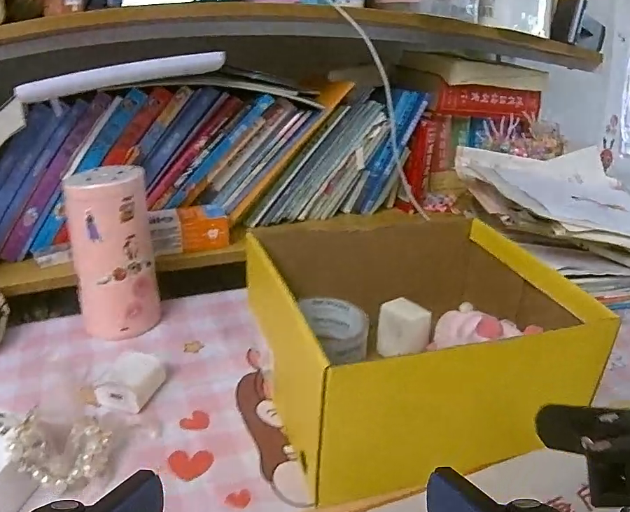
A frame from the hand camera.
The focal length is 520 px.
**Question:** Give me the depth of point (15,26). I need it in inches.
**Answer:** 17.1

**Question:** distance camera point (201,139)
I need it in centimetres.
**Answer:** 62.1

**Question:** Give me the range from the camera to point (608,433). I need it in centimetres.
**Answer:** 14.2

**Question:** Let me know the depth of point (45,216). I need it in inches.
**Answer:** 22.8

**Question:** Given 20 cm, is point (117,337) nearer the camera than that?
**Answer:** no

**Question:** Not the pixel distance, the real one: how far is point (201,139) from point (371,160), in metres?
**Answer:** 0.236

